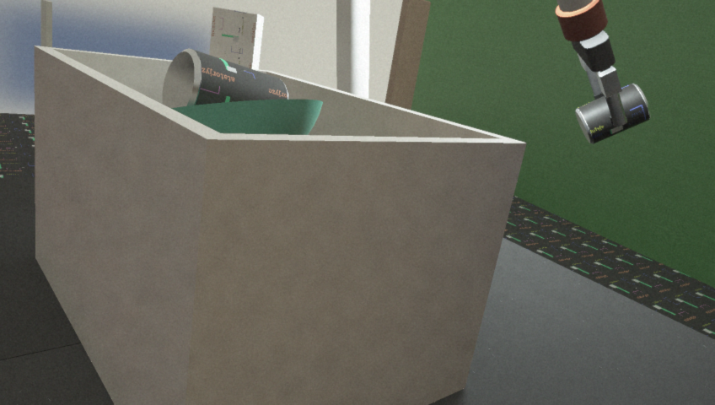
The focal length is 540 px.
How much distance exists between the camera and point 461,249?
406mm

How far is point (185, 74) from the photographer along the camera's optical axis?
51.7 cm

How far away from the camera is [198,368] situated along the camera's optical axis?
0.938ft

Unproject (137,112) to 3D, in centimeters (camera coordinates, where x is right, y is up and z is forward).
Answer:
(-12.7, 5.2, 31.4)

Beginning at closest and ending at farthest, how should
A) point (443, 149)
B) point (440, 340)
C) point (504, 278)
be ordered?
point (443, 149) → point (440, 340) → point (504, 278)

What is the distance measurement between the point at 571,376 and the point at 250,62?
52.5 centimetres

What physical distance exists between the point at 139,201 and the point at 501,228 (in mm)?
267

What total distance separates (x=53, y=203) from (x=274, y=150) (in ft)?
1.072

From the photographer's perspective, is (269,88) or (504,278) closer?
(269,88)

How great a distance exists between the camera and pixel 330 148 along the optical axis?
0.968ft

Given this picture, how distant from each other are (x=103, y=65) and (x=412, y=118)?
31.9 cm

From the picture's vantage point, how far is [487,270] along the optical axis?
43.9 cm

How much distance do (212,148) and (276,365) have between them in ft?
0.467

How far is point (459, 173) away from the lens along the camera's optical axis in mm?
375

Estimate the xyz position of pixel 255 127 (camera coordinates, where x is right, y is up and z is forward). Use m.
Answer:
(-0.073, 0.054, 0.392)

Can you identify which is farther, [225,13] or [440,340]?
[225,13]

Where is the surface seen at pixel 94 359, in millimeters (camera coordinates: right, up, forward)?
(-205, -122, 423)

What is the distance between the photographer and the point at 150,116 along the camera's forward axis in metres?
0.300

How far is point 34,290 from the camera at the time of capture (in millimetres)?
517

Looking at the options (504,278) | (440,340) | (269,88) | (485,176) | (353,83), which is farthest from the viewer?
(353,83)

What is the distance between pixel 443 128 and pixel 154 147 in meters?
0.248

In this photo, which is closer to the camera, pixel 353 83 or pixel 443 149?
pixel 443 149

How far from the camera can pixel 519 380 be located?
1.654 feet
